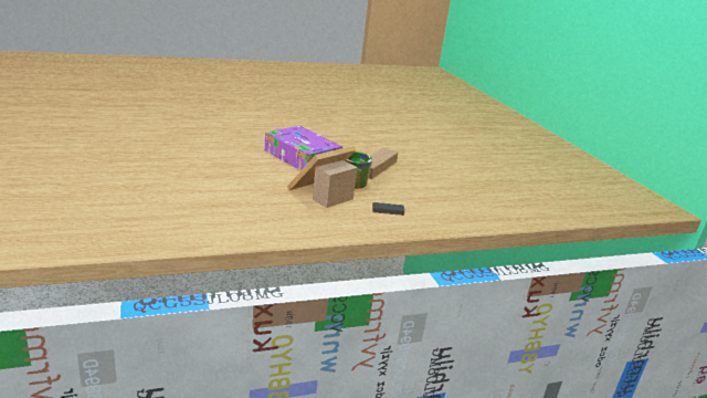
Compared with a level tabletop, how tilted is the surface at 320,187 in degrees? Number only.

90

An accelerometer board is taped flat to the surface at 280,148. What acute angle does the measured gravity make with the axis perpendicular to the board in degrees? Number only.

90

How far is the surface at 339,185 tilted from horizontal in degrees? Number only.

90

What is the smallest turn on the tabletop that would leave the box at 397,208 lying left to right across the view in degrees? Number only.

1

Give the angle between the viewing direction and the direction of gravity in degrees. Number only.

64

